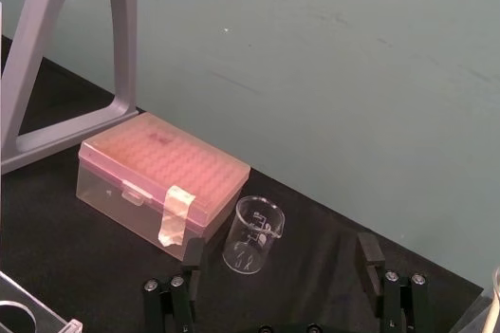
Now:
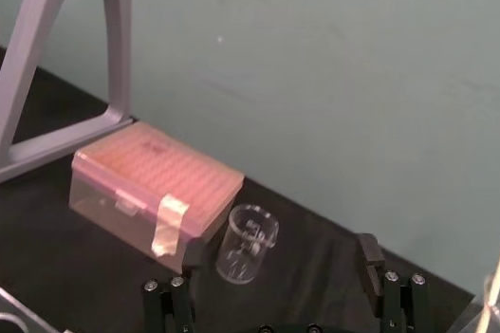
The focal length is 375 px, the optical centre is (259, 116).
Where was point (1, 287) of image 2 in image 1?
[9, 275]
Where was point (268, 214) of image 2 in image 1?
[274, 206]
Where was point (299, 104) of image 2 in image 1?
[305, 96]
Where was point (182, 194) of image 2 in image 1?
[188, 184]
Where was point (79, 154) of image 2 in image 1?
[85, 144]
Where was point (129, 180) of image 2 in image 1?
[136, 171]
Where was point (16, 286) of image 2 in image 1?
[25, 275]
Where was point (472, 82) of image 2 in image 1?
[482, 73]
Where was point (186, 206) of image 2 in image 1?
[192, 197]
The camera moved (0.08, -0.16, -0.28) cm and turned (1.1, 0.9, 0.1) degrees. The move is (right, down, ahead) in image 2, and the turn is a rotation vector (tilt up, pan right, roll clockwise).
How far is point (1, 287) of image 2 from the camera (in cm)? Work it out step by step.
Same point in image 1: (9, 275)
Lens distortion: small
Corrected for the turn = (9, 275) rotated by (-1.1, -0.9, -0.1) degrees = (-1, 286)
Disparity in x = -1 - 1 = -2 px, too small to triangulate
Estimated depth ≈ 23.1 cm
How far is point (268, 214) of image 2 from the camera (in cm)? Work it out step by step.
Same point in image 1: (274, 206)
Lens distortion: small
Corrected for the turn = (274, 206) rotated by (-1.1, -0.9, -0.1) degrees = (268, 214)
Disparity in x = 268 - 268 = 0 px, too small to triangulate
Estimated depth ≈ 29.9 cm
